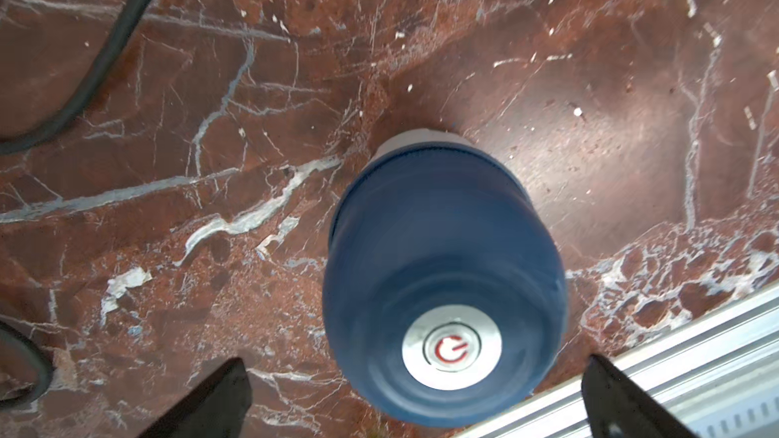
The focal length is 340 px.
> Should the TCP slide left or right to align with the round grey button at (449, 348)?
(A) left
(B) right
(B) right
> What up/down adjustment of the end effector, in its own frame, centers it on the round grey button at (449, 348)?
0.3 cm up
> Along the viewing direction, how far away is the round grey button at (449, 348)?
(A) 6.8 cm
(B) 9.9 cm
(B) 9.9 cm
